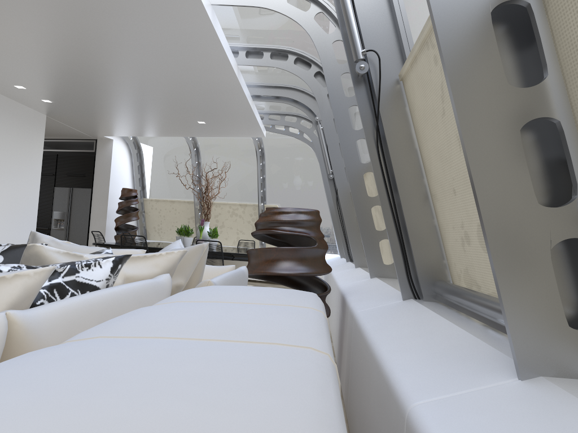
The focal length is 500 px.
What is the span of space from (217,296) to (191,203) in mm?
10528

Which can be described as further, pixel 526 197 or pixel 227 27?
pixel 227 27

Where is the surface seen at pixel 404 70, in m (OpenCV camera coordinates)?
(0.58, -0.73, 2.51)

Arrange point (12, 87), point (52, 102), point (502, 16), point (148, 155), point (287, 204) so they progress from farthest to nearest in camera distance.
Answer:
1. point (148, 155)
2. point (287, 204)
3. point (52, 102)
4. point (12, 87)
5. point (502, 16)

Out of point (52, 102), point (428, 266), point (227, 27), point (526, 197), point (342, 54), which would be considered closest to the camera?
point (526, 197)

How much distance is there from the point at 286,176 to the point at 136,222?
388 cm

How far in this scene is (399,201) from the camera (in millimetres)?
2738

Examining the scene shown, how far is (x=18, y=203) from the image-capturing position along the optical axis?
828 cm

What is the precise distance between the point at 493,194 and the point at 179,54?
15.8 ft

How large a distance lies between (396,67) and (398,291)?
1340 millimetres

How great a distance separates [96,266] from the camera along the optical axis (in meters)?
1.38

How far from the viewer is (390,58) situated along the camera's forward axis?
2692mm

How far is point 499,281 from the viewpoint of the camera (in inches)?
46.7

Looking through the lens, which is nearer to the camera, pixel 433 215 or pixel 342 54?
pixel 433 215

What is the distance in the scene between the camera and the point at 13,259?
2.27 metres

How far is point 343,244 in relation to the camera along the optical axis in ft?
24.1

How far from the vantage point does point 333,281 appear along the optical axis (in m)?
5.32

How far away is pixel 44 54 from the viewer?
18.7 feet

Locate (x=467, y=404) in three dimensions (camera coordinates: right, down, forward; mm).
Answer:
(397, 420, 1117)

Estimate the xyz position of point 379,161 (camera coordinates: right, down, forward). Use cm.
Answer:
(50, -30, 275)

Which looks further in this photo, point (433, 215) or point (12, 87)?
point (12, 87)

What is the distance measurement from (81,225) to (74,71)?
5552mm

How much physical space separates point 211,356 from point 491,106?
924 millimetres
